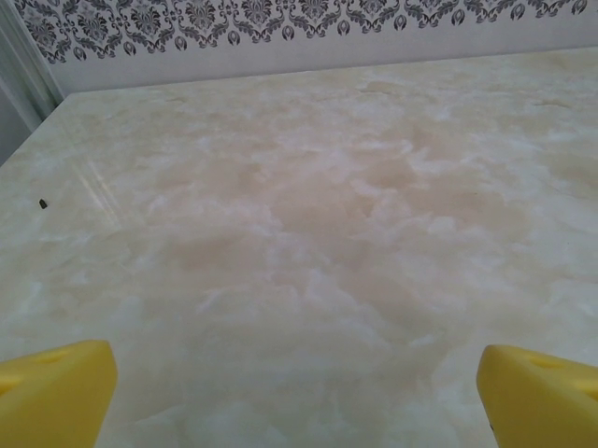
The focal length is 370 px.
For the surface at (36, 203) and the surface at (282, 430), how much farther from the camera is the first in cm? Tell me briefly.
By about 13.0 centimetres.

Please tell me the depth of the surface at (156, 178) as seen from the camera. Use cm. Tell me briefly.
Approximately 30.0 centimetres.

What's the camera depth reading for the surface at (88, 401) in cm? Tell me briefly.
Approximately 8.3 centimetres.

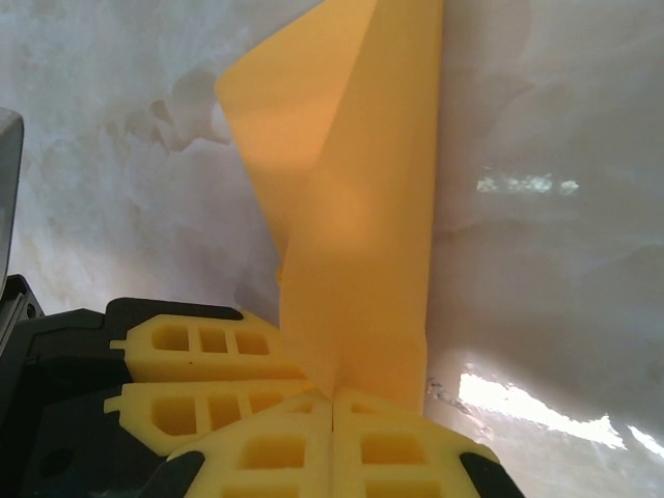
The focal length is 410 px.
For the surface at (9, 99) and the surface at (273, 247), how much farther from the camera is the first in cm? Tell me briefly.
By about 8.9 centimetres.

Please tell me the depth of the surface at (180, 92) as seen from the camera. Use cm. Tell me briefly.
Approximately 14.8 centimetres.

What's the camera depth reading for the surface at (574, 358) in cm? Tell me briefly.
Approximately 9.2 centimetres.

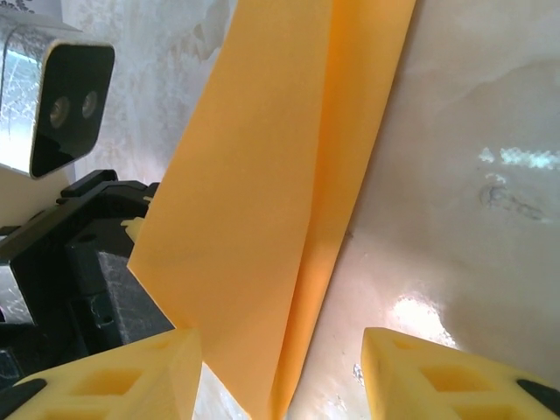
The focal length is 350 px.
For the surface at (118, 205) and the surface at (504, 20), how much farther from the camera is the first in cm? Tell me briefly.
By about 6.2 centimetres.

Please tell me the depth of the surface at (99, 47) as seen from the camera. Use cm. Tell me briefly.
Approximately 10.3 centimetres.

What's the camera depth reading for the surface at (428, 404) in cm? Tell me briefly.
Approximately 5.6 centimetres.

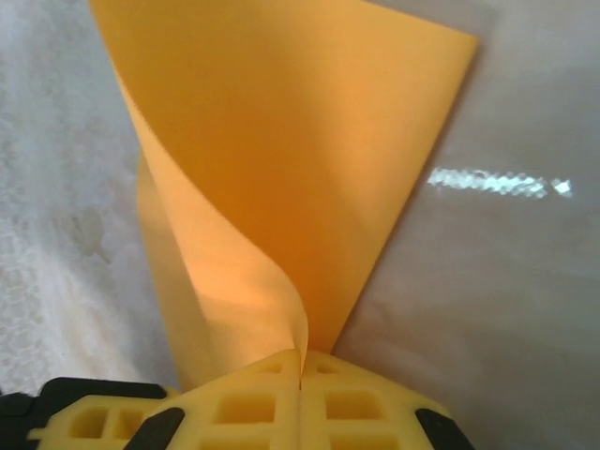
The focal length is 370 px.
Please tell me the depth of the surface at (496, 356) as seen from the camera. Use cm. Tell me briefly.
Approximately 6.6 centimetres.

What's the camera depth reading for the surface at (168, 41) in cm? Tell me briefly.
Approximately 9.3 centimetres.

